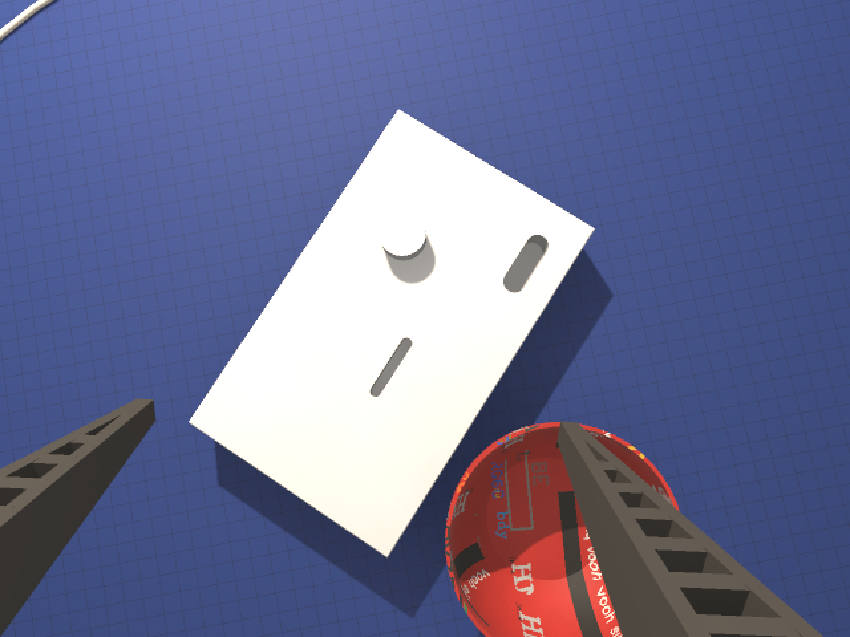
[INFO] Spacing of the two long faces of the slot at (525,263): 0.4 inches
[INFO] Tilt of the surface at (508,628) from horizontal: 75 degrees
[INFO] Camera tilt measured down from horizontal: 84 degrees
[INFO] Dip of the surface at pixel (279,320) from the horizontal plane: 0 degrees
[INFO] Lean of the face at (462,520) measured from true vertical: 29 degrees
